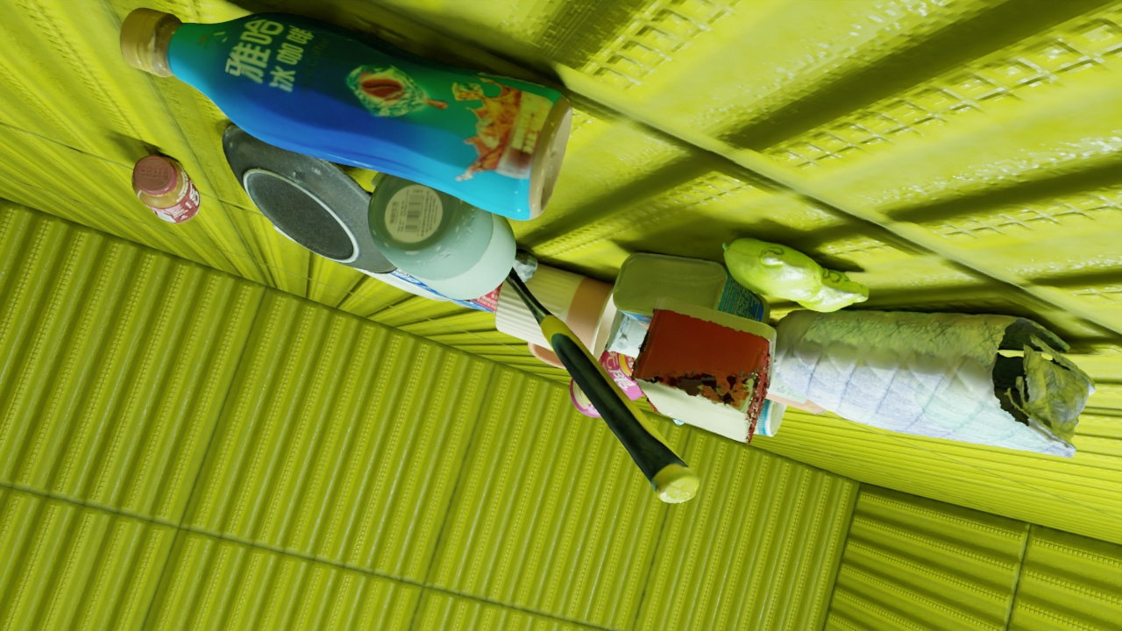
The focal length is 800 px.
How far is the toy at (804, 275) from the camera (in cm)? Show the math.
Opposite edges: (723, 258), (869, 294)
True size parallel to the image plane ≈ 9.8 cm
Apparent size = √((869 - 723)² + (294 - 258)²) = 150 px
Depth = focal length × true size / apparent size = 800 × 9.8 / 150 = 52.3 cm
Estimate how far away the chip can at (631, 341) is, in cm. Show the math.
Opposite edges: (610, 338), (825, 410)
True size parallel to the image plane ≈ 21.6 cm
Apparent size = √((825 - 610)² + (410 - 338)²) = 227 px
Depth = focal length × true size / apparent size = 800 × 21.6 / 227 = 76.1 cm
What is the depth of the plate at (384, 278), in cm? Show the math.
Opposite edges: (274, 230), (449, 300)
True size parallel to the image plane ≈ 22.1 cm
Apparent size = √((449 - 274)² + (300 - 230)²) = 188 px
Depth = focal length × true size / apparent size = 800 × 22.1 / 188 = 94.0 cm
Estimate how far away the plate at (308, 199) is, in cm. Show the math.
Opposite edges: (226, 128), (393, 270)
True size parallel to the image plane ≈ 18.6 cm
Apparent size = √((393 - 226)² + (270 - 128)²) = 219 px
Depth = focal length × true size / apparent size = 800 × 18.6 / 219 = 67.9 cm
